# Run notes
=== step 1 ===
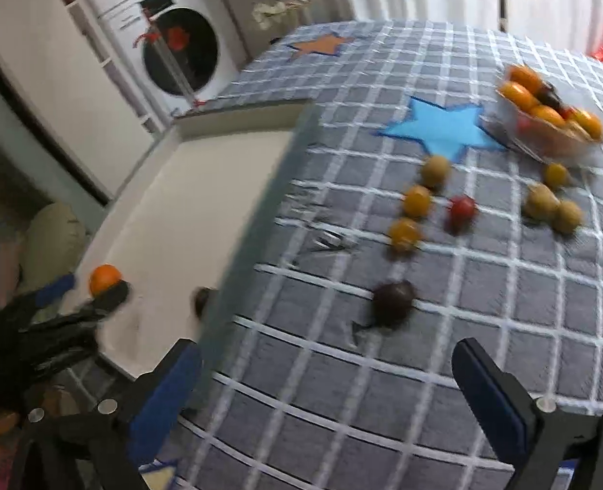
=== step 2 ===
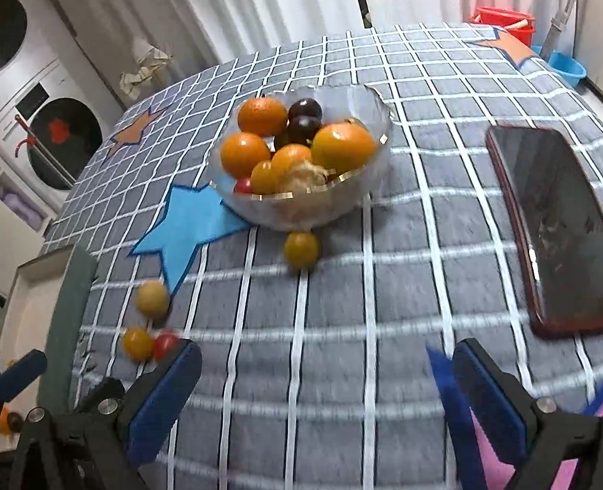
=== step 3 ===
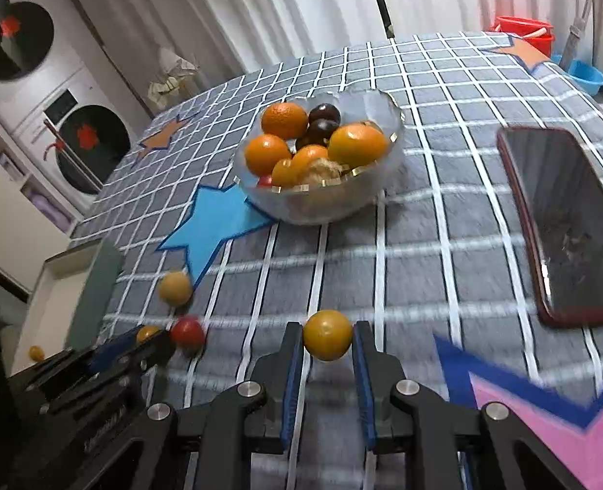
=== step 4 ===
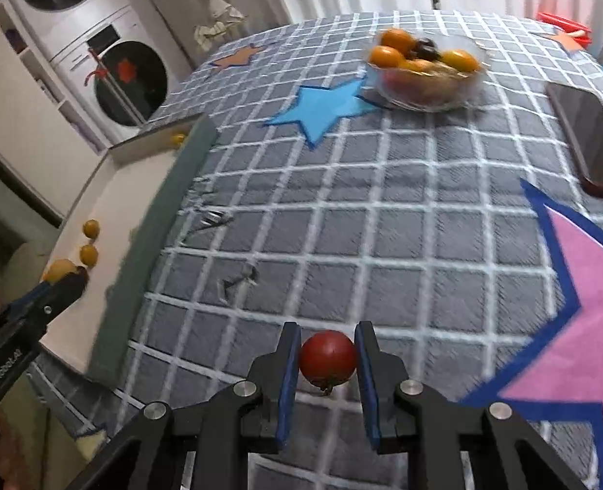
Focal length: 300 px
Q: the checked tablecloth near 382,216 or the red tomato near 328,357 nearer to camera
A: The red tomato
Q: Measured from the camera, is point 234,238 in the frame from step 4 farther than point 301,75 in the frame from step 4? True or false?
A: False
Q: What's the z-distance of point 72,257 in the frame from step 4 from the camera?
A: About 31.2 centimetres
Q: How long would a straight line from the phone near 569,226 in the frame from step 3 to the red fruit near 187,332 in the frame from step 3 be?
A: About 24.4 centimetres
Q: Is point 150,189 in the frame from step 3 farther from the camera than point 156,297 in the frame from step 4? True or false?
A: True
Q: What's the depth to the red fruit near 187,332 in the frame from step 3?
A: About 17.3 centimetres
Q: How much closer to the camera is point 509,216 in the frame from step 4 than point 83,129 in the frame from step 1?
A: 54.9 centimetres
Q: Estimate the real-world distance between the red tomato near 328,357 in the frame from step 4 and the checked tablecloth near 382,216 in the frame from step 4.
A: About 11.5 centimetres
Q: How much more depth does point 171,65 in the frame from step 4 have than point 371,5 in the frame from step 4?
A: About 51.0 centimetres
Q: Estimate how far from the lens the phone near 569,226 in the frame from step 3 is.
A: About 12.4 centimetres
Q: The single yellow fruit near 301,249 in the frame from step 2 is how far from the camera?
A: About 16.8 centimetres
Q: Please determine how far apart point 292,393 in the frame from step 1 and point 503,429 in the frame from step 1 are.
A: About 12.9 centimetres
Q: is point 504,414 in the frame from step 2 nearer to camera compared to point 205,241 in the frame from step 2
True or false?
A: True
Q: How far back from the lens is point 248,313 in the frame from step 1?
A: About 20.2 centimetres
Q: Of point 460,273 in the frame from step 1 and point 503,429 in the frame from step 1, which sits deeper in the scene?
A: Point 460,273 in the frame from step 1
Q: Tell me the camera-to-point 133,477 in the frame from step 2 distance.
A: About 4.1 centimetres
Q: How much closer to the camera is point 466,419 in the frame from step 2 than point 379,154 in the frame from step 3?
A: 5.9 centimetres
